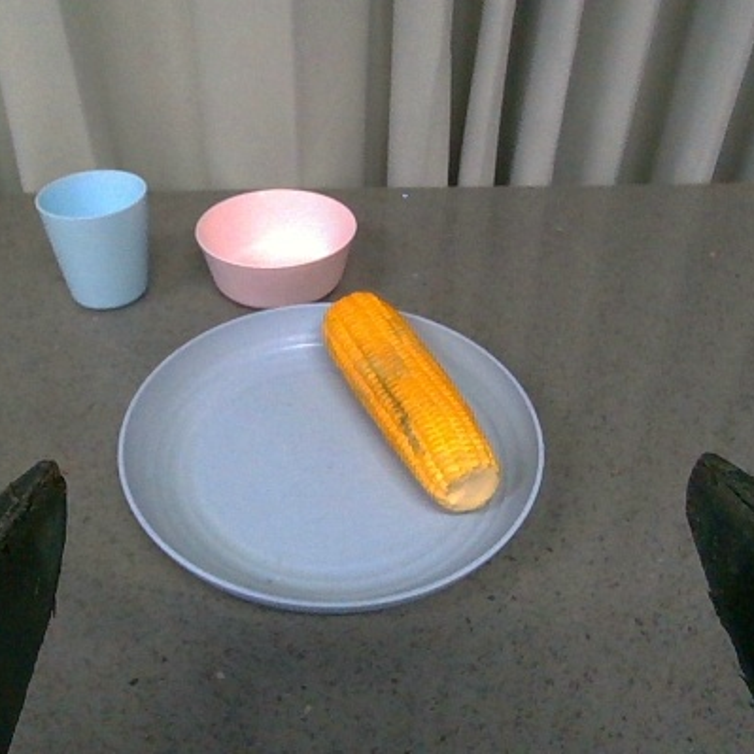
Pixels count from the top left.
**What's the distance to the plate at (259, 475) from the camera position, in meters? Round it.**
0.41 m.

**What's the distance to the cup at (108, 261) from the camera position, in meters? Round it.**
0.53 m.

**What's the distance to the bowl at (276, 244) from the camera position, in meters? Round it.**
0.61 m.

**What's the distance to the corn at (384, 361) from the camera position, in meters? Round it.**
0.42 m.

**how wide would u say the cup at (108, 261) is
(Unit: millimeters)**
65 mm.

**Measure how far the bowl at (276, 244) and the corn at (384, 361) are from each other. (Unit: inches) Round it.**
9 in.

